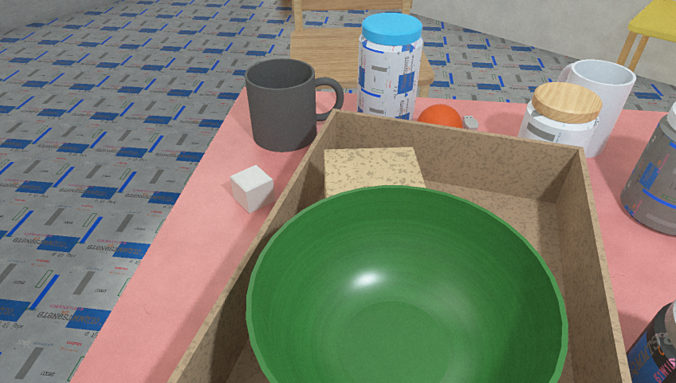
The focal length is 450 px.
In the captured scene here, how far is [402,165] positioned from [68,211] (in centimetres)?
153.6

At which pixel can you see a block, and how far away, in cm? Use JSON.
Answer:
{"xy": [253, 188], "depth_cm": 46.4}

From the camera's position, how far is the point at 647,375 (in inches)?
11.48

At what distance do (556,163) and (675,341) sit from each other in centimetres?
22.4

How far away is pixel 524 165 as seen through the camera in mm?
473

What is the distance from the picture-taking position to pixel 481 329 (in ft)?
1.004

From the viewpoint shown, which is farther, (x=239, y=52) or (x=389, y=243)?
(x=239, y=52)

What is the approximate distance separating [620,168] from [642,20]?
1.541 metres

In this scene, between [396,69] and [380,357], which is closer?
[380,357]

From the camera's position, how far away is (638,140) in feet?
1.941

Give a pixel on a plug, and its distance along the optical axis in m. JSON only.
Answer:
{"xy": [470, 123], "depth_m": 0.606}

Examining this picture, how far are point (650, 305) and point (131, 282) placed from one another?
462 mm

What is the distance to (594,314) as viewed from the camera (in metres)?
0.324

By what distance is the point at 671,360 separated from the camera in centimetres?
27.3

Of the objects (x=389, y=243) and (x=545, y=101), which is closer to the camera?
(x=389, y=243)

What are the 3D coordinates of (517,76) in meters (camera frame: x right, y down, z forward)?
(0.942, -0.604, 2.361)

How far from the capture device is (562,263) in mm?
423

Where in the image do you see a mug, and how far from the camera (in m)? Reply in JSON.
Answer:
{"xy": [285, 108], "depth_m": 0.528}

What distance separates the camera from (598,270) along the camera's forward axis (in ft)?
1.093

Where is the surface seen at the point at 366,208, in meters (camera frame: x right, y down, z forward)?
(0.021, 0.013, 0.338)

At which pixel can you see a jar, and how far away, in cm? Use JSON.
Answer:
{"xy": [389, 65], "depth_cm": 52.1}
